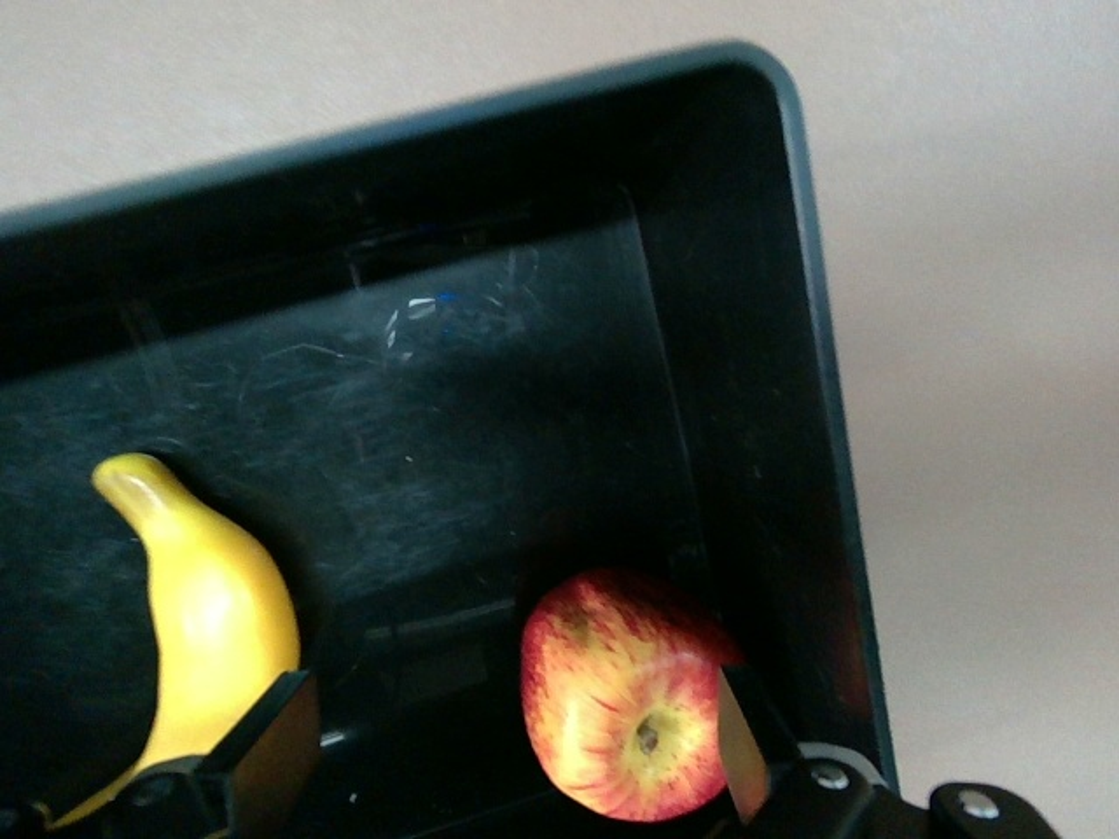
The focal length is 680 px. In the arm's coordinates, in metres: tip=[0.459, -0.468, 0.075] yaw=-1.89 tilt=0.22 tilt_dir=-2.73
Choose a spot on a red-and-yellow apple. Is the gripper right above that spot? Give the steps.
Red-and-yellow apple: pixel (628, 714)
Going straight down, the gripper lands at: (502, 548)
Offset right in the picture ~ 0.030 m
Offset up in the picture ~ -0.023 m
Picture right, in the arm's axes = (cos(yaw), sin(yaw)) = (cos(-1.89), sin(-1.89)) = (-0.314, -0.949)
Picture up, in the arm's axes = (-sin(yaw), cos(yaw)) = (0.949, -0.314)
Move = offset right * picture right + offset up * picture up = 0.030 * (-0.314, -0.949) + (-0.023) * (0.949, -0.314) = (-0.031, -0.021) m
Target = tip + move = (0.459, -0.468) + (-0.031, -0.021) = (0.428, -0.489) m
Length of the move = sqrt((-0.031)**2 + (-0.021)**2) = 0.037 m
Lined up (within 0.02 m)? 0.037 >= 0.02, so no
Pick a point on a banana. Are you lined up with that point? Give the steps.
Banana: pixel (196, 631)
Going straight down, the gripper lands at: (502, 548)
Offset right in the picture ~ -0.092 m
Offset up in the picture ~ -0.004 m
Picture right, in the arm's axes = (cos(yaw), sin(yaw)) = (cos(-1.89), sin(-1.89)) = (-0.314, -0.949)
Picture up, in the arm's axes = (-sin(yaw), cos(yaw)) = (0.949, -0.314)
Move = offset right * picture right + offset up * picture up = -0.092 * (-0.314, -0.949) + (-0.004) * (0.949, -0.314) = (0.025, 0.089) m
Target = tip + move = (0.459, -0.468) + (0.025, 0.089) = (0.484, -0.379) m
Length of the move = sqrt(0.025**2 + 0.089**2) = 0.092 m
Lined up (within 0.02 m)? 0.092 >= 0.02, so no
